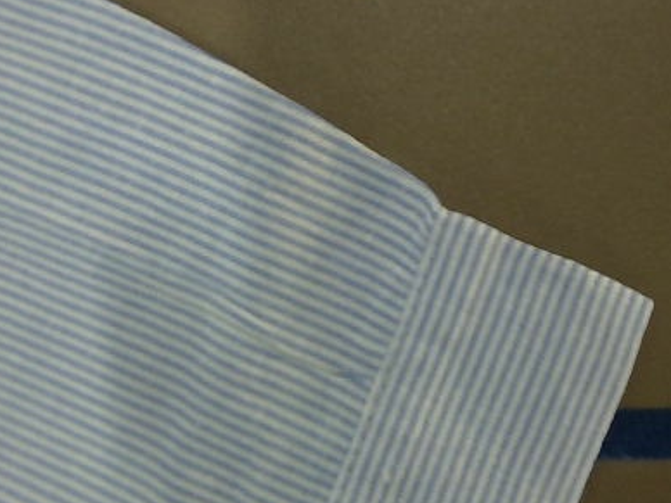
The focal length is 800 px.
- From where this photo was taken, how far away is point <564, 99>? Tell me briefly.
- It's about 0.148 metres away.
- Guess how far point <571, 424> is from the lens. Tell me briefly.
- 0.148 metres from the camera.
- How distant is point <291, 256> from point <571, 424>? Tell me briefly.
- Estimated: 0.062 metres.
